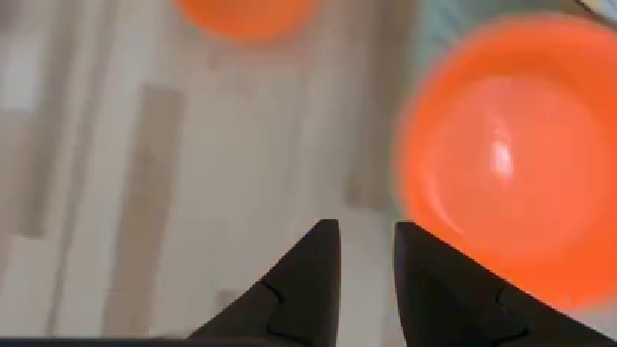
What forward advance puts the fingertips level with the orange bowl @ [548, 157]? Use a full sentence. In the pointing direction, the distance still to close between the jaws and the orange bowl @ [548, 157] is 113 millimeters.
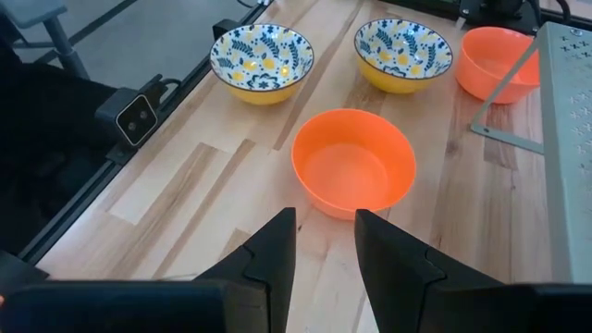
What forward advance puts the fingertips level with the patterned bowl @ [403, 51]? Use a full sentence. In the pointing direction, the distance still to close between the jaws and the patterned bowl @ [403, 51] is 347 millimeters.
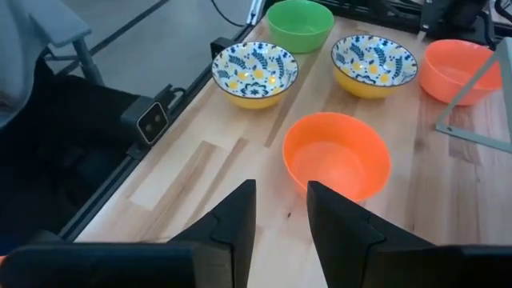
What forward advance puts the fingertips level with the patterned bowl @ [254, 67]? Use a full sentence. In the pointing direction, the distance still to close between the jaws and the patterned bowl @ [254, 67] is 327 millimeters.
